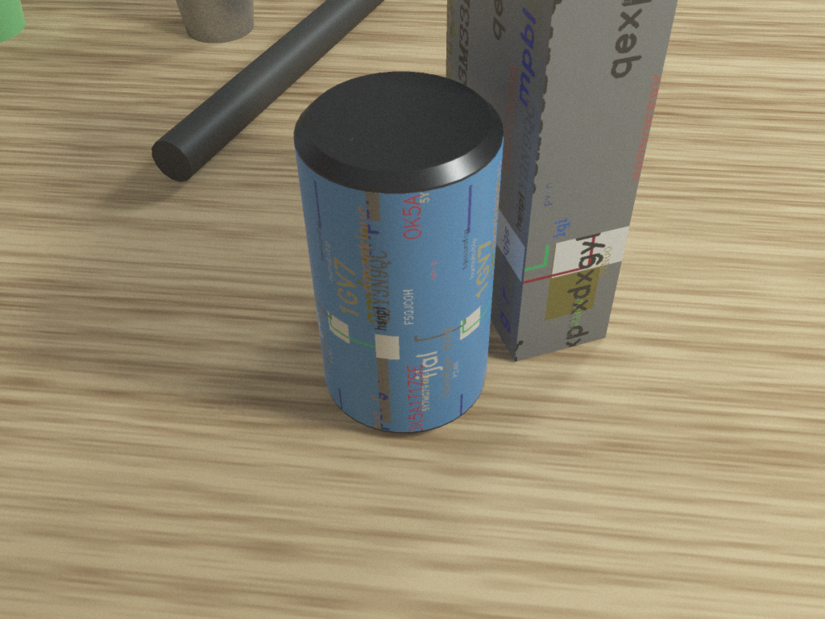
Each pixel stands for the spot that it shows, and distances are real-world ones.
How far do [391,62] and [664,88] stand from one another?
171 millimetres

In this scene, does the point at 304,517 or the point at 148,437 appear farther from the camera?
the point at 148,437

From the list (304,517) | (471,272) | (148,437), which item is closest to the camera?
(471,272)

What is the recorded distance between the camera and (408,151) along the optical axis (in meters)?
0.245

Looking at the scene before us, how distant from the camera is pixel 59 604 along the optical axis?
0.901 ft

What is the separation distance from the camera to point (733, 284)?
38.0 centimetres

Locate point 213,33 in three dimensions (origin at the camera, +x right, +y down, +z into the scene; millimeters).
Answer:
(-132, -183, 551)

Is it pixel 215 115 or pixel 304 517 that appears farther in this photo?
pixel 215 115

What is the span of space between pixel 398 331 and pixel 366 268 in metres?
0.028

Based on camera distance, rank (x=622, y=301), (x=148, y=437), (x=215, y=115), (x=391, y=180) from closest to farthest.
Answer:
(x=391, y=180) → (x=148, y=437) → (x=622, y=301) → (x=215, y=115)

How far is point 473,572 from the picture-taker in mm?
281

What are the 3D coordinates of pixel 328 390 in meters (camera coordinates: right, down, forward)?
(-0.034, 0.033, 0.339)

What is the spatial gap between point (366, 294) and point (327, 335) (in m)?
0.038

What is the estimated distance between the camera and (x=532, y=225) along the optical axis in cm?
29.7

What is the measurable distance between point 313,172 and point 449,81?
0.197 ft

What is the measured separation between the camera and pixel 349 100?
266 mm

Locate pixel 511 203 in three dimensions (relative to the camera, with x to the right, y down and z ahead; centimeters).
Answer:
(3.7, -3.9, 30.8)

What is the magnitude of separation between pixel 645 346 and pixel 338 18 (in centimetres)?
30.9

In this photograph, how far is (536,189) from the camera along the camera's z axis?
286 millimetres

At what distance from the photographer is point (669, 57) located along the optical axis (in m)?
0.534

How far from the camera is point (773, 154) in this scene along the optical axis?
455 millimetres

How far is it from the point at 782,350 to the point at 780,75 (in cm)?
24.2

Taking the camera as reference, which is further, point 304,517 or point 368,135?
point 304,517
